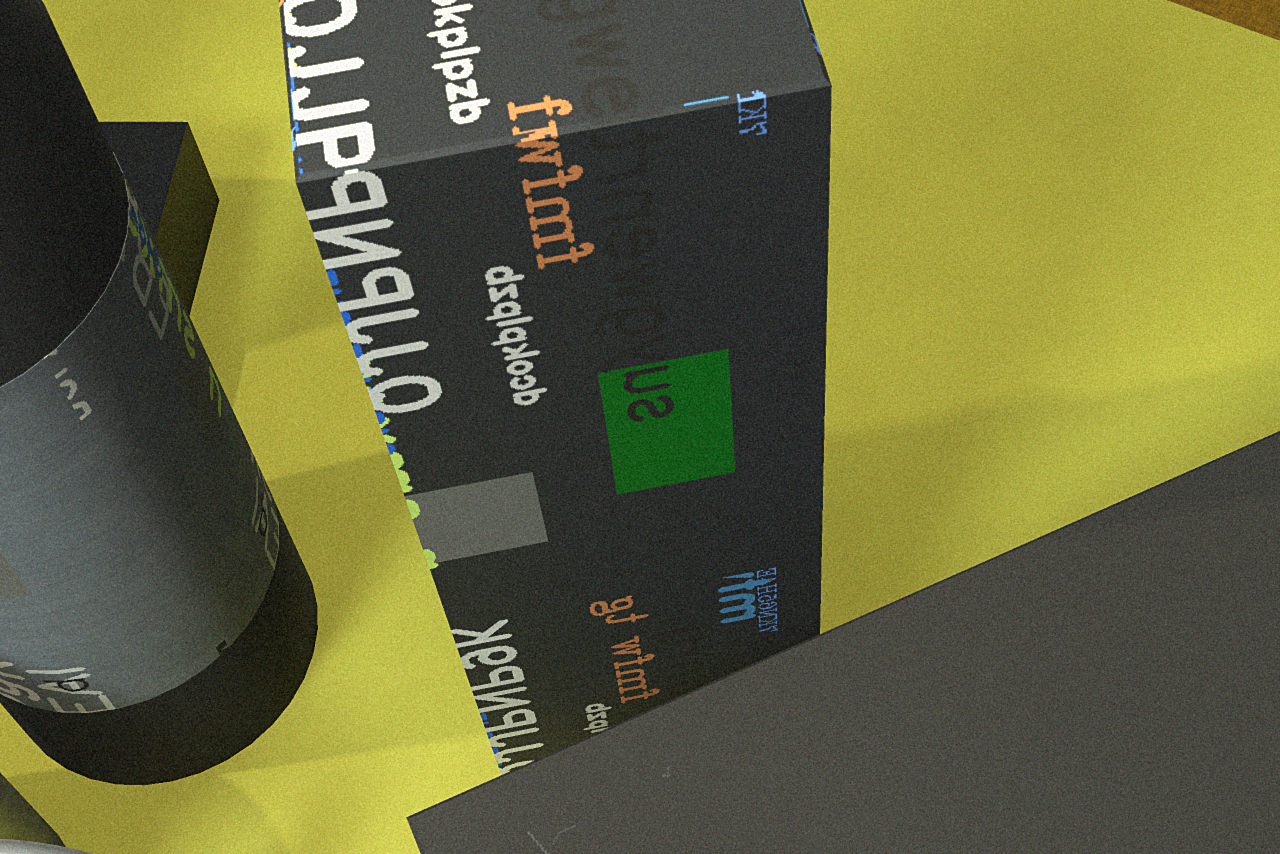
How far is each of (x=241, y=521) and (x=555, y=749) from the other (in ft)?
0.287

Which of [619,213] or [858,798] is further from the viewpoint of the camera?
[858,798]

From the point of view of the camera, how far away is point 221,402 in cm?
36.8

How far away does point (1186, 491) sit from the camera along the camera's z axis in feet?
1.167

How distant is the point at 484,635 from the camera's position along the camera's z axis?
0.357m

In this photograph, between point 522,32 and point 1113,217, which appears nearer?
point 522,32

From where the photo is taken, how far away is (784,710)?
1.103 feet

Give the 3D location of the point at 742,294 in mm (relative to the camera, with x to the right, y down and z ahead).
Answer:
(16, -21, 281)

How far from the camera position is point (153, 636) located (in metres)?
0.370

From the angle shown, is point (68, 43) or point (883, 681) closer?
point (883, 681)

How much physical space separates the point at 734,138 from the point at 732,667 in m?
0.164

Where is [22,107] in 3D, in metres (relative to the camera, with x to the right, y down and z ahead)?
(-0.095, -0.049, 0.277)

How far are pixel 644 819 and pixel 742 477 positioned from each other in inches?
2.53

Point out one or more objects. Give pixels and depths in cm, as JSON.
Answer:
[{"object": "box", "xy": [584, 326], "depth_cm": 28.1}]

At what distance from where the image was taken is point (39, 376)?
302 mm

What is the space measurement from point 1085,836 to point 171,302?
19.3 centimetres

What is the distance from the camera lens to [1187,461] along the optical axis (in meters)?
0.447

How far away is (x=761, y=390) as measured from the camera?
0.304 m
